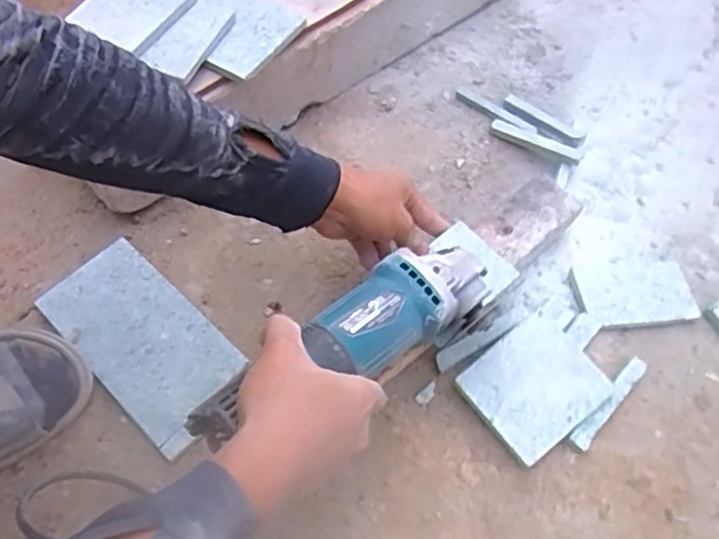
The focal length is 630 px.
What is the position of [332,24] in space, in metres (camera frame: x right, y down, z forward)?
(-0.028, -0.250, 0.631)

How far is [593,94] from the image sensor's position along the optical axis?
0.741m

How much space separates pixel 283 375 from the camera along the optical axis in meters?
0.355

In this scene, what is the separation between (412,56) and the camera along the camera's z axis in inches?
30.12

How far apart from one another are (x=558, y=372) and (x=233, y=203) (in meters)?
0.294

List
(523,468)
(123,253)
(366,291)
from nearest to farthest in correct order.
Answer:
1. (366,291)
2. (523,468)
3. (123,253)

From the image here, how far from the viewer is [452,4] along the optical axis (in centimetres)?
75.9

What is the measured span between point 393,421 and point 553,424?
12.3 cm

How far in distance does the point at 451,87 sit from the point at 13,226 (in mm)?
505

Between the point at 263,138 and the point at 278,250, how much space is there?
197 mm

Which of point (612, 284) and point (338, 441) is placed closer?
point (338, 441)

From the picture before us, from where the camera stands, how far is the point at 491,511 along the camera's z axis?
500 mm

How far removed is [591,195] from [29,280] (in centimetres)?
57.1

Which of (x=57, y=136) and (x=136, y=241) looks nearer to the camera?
(x=57, y=136)

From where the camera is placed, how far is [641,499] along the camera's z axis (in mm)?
512

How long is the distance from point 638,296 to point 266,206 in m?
0.357

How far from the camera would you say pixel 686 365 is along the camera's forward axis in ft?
1.904

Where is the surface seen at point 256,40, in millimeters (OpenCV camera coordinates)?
(-98, -219, 583)

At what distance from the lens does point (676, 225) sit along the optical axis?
658mm

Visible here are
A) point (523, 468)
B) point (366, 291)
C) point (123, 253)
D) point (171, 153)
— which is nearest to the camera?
point (171, 153)

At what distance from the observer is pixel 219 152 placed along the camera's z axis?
410 millimetres

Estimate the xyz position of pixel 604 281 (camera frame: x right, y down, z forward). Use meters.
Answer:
(0.223, 0.010, 0.608)

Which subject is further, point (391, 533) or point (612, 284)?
point (612, 284)
